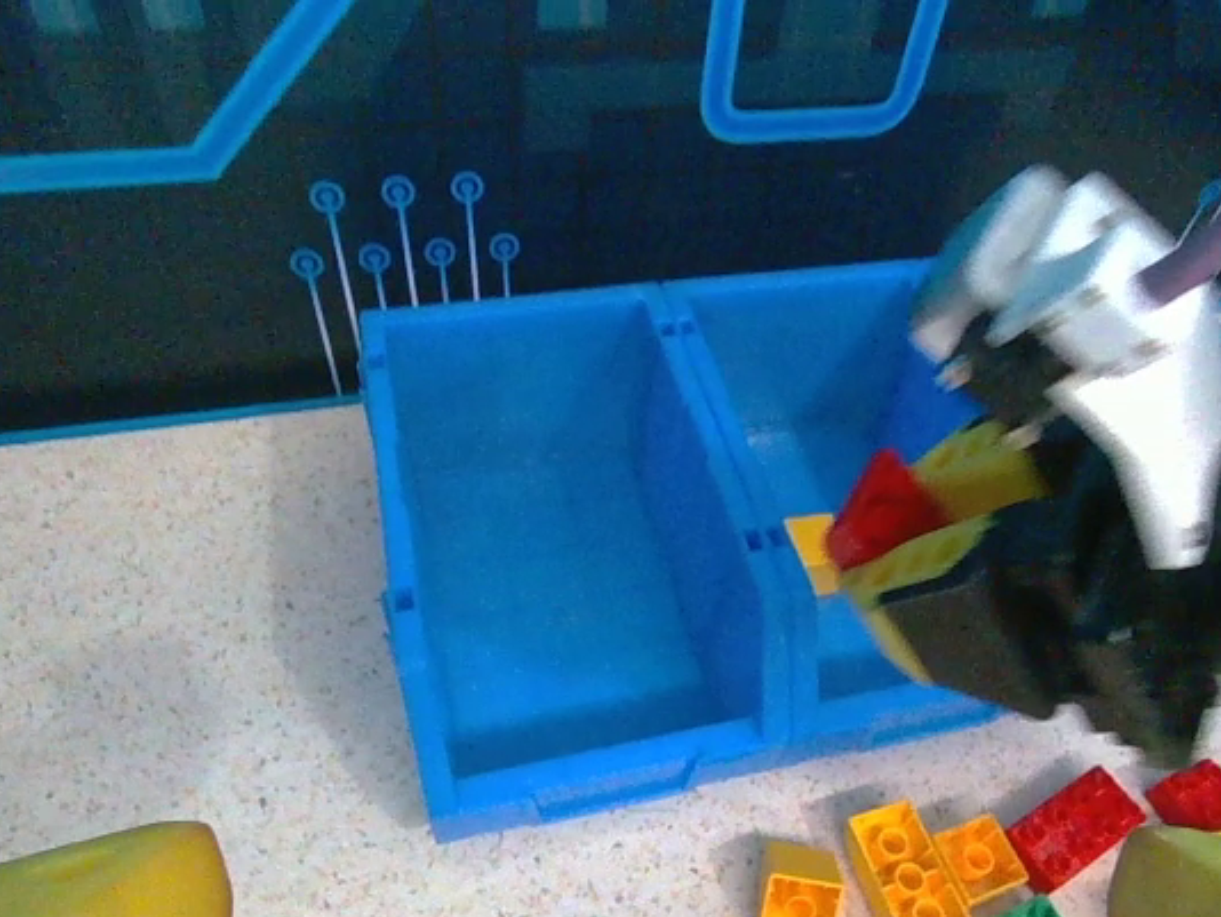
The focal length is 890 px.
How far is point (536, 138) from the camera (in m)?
0.47
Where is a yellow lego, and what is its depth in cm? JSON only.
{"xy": [801, 879], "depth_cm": 37.0}
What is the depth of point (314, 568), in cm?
47.5
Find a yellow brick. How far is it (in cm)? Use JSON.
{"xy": [918, 908], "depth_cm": 38.0}
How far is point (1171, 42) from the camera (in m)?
0.52
